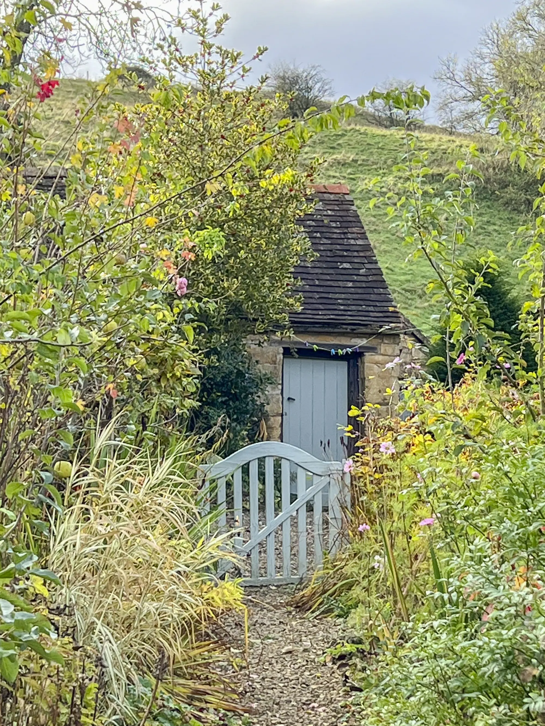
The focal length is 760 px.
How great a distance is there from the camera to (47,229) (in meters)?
3.41

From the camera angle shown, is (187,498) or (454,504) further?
(187,498)

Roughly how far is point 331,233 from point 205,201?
959 cm

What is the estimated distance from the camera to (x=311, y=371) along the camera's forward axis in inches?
438

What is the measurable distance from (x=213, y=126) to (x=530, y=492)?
6.54 metres

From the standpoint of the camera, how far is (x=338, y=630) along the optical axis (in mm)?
4520

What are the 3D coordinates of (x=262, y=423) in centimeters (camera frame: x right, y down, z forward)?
(-12, 70, 877)

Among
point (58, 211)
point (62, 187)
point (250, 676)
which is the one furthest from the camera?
point (62, 187)

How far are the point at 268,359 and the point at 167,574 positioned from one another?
7298 mm

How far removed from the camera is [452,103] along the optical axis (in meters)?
27.9

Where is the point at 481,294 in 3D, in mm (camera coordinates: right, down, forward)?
(3144, -1034, 11406)

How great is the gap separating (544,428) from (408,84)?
167 cm

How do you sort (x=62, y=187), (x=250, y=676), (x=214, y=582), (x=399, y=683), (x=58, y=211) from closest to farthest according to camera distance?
(x=58, y=211) < (x=399, y=683) < (x=250, y=676) < (x=214, y=582) < (x=62, y=187)

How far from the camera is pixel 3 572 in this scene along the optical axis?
1302 millimetres

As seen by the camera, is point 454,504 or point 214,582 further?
point 214,582

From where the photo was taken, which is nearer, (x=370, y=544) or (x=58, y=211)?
(x=58, y=211)

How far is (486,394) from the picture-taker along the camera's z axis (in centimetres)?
372

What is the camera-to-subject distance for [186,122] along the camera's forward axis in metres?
8.46

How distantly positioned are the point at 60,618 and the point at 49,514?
1117mm

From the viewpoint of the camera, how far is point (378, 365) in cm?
1098

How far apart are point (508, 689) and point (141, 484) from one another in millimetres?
2470

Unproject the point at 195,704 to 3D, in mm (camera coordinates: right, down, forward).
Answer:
(-342, 1513, 3352)

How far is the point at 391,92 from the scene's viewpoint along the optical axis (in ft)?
7.19
